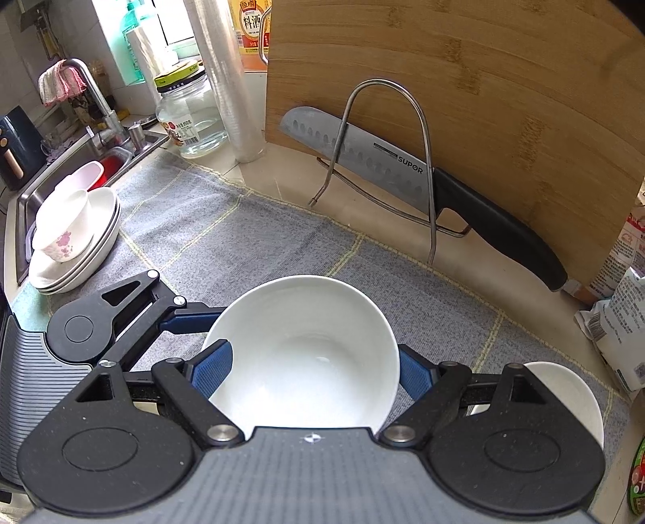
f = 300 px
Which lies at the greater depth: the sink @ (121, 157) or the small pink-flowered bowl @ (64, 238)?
The farther one is the sink.

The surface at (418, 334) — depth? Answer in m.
It's roughly 0.221 meters from the lens.

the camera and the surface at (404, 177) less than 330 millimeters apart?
Yes

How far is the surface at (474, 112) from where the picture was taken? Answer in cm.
It's 16.8 centimeters away.

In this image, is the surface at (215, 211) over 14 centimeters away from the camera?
Yes

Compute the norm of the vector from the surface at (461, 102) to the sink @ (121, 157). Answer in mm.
Around 668 millimeters.

